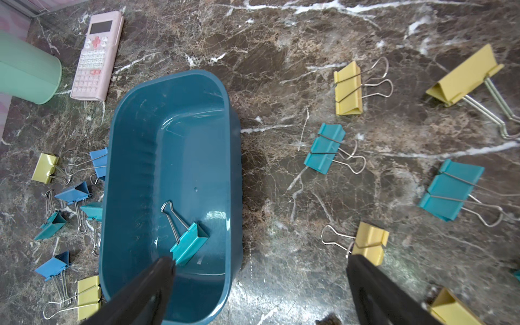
Q: In 3D, how far are the fingertips from the dark teal storage box @ column 169, row 158? Round it.
A: Close to 23 centimeters.
